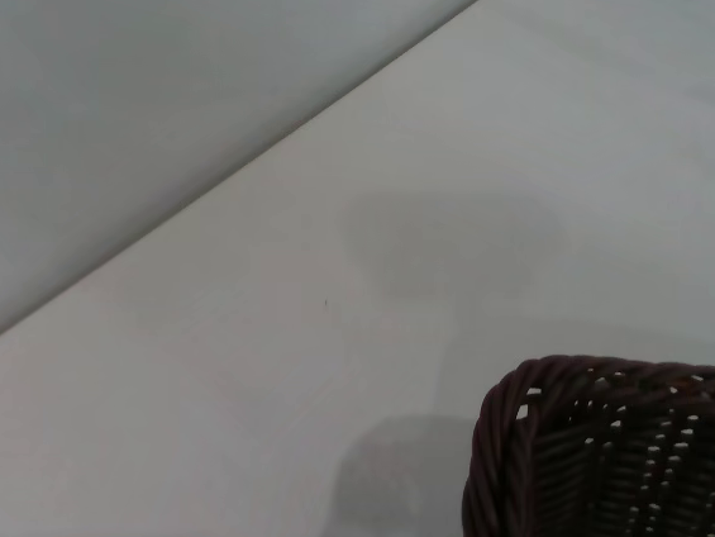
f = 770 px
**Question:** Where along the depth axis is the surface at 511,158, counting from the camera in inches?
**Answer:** Roughly 15.5 in.

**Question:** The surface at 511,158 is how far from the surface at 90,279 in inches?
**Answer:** Roughly 8.4 in.

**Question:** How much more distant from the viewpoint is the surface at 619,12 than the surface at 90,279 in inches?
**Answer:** Roughly 5.3 in.

